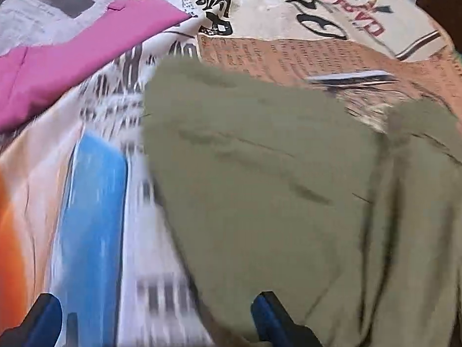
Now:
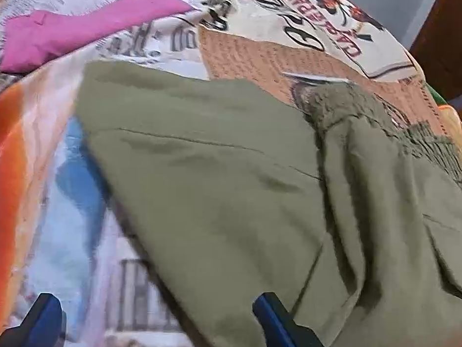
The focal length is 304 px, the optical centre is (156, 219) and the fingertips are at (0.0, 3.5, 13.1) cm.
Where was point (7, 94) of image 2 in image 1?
out of view
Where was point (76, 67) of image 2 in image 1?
[61, 123]
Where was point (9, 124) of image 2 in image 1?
out of view
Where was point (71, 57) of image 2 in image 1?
[53, 111]
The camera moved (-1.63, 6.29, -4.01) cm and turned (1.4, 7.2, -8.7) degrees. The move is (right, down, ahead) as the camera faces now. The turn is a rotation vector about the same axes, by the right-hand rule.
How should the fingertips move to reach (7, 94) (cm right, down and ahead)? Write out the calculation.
Match in image 1: out of view, so can't triangulate
Depth by eye ≈ 22.2 cm
Right of the camera ≈ -12.9 cm
Down from the camera ≈ -10.7 cm
Offset = (right, down, depth) - fingertips = (-12.9, -10.7, 22.2) - (0.0, 3.5, 13.1) = (-12.9, -14.2, 9.1) cm
Would closing now pinch that exact spot? no
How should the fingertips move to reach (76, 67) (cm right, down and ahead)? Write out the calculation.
Match in image 1: (61, 123)
Lens distortion: too large to triangulate
Depth by eye ≈ 25.9 cm
Right of the camera ≈ -7.7 cm
Down from the camera ≈ -14.6 cm
Offset = (right, down, depth) - fingertips = (-7.7, -14.6, 25.9) - (0.0, 3.5, 13.1) = (-7.7, -18.1, 12.8) cm
Would closing now pinch that exact spot? no
